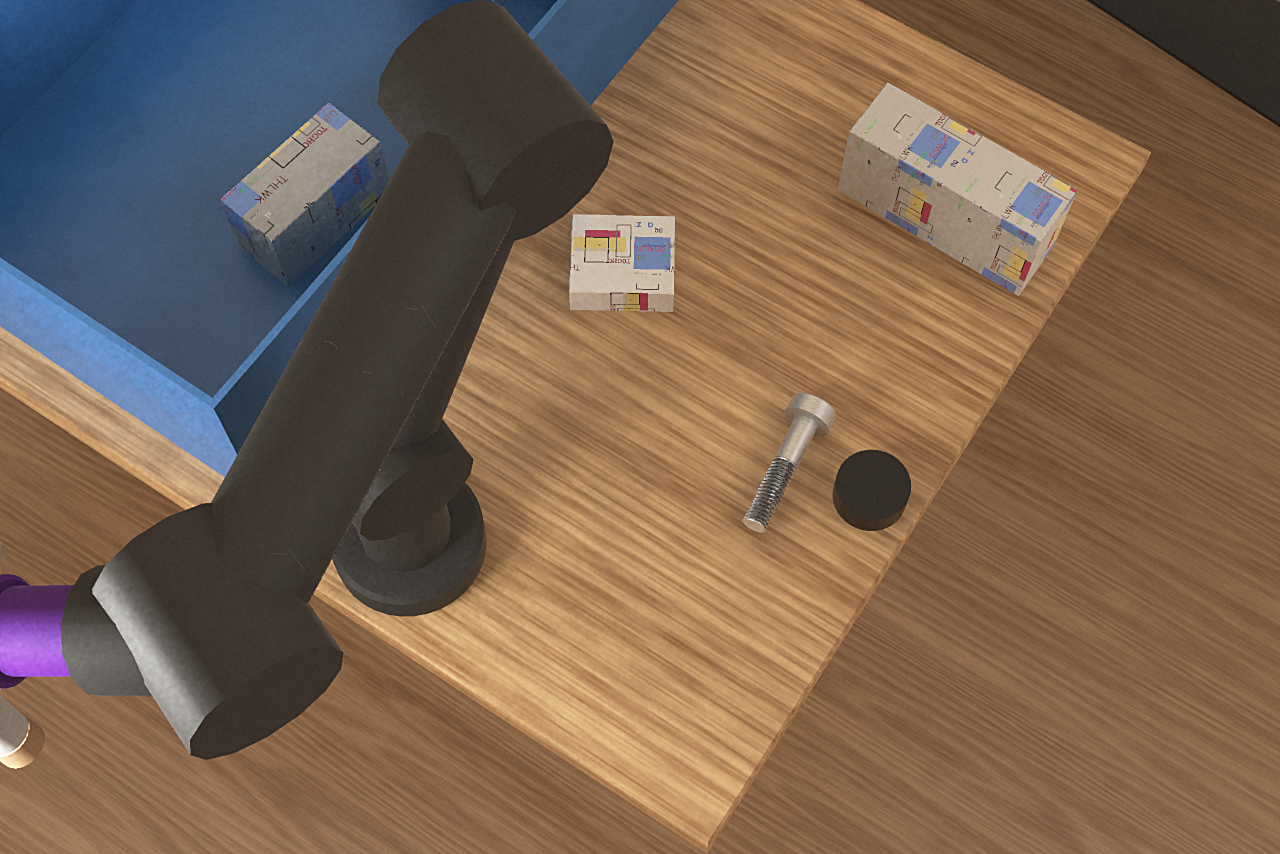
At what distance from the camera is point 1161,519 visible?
7.297 feet

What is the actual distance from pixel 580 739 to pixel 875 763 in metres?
0.887

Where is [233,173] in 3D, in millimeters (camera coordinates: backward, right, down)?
(-1483, -342, -214)

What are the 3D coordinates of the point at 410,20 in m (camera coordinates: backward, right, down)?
(-1.549, -0.202, -0.358)

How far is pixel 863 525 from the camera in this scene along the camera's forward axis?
52.98 inches

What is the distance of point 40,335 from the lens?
1.359 meters

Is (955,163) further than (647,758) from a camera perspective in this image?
Yes

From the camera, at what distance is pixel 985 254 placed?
55.94 inches

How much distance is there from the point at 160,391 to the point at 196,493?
0.127m

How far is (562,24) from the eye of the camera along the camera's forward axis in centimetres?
137.0

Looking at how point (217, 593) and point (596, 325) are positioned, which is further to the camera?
point (596, 325)

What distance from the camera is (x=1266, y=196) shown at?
2423mm

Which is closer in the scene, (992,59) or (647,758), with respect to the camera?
(647,758)

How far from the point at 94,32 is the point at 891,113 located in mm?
693

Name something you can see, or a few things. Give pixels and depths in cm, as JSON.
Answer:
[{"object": "bolt", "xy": [789, 455], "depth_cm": 134.9}, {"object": "cylinder", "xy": [871, 490], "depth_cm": 134.1}]

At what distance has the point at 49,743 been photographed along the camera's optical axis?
2099 mm

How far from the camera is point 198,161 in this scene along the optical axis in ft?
4.881

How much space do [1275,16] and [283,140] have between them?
164.5 cm
